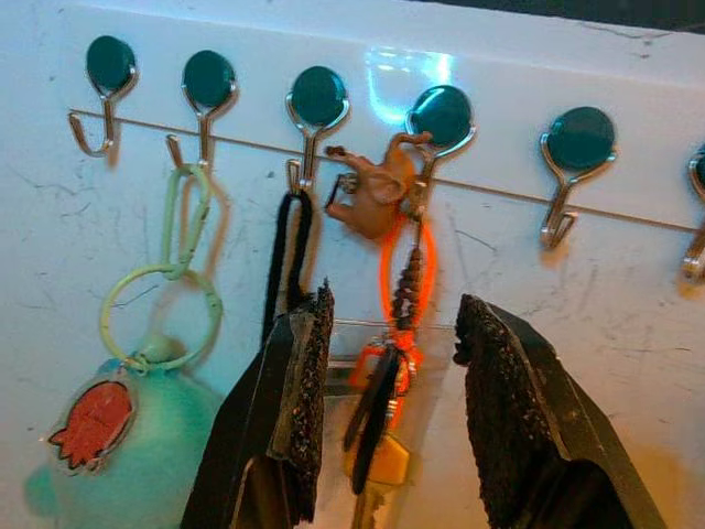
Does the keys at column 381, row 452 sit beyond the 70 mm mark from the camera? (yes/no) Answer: yes
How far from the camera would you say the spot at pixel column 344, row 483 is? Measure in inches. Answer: Looking through the camera, the spot at pixel column 344, row 483 is about 6.2 in away.
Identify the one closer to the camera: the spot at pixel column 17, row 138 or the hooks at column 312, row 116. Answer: Looking at the spot at pixel column 17, row 138 and the hooks at column 312, row 116, the camera sits closer to the hooks at column 312, row 116.
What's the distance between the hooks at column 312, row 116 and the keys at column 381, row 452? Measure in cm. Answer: The 3D distance between the hooks at column 312, row 116 and the keys at column 381, row 452 comes to 11.0 cm.
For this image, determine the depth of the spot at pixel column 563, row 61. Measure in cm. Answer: From where the picture was taken, the spot at pixel column 563, row 61 is about 12.6 cm away.
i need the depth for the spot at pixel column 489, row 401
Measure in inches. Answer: The spot at pixel column 489, row 401 sits 3.6 in from the camera.
